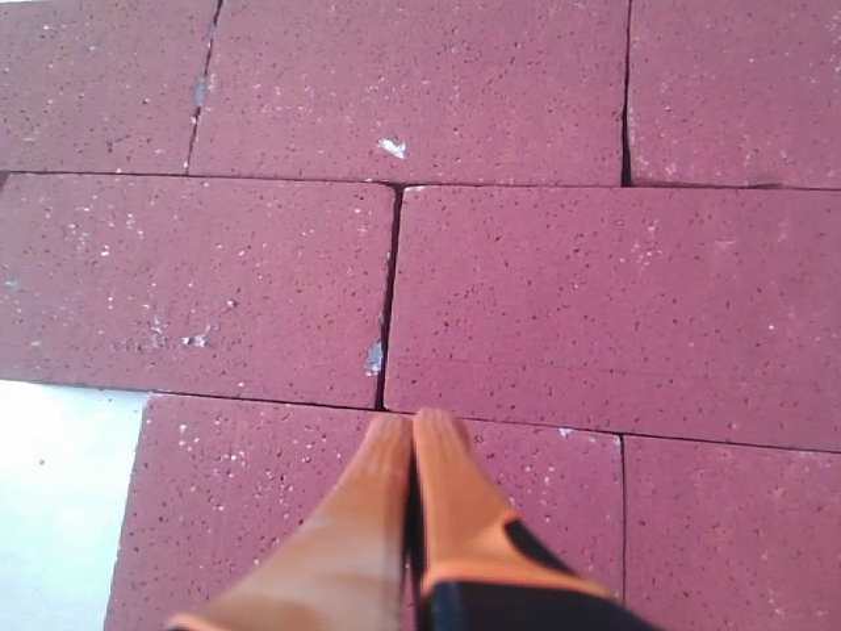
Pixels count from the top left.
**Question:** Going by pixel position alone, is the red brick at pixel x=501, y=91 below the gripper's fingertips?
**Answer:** no

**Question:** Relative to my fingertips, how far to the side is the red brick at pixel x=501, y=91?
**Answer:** 1.9 in to the right

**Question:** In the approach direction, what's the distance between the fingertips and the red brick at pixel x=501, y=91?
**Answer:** 10.3 in

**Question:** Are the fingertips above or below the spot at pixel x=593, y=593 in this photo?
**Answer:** above

